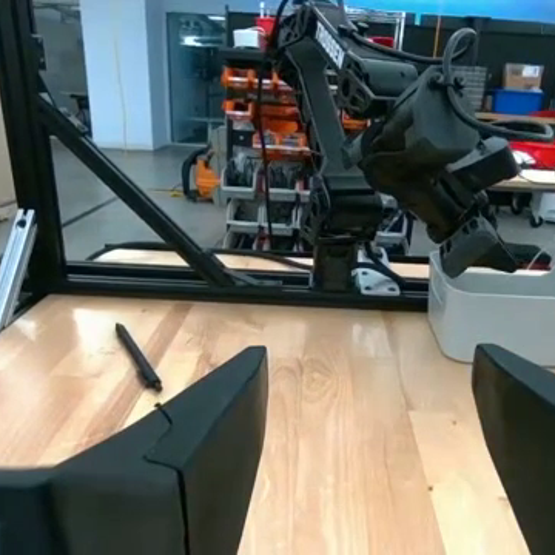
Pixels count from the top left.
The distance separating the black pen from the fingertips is 40cm.
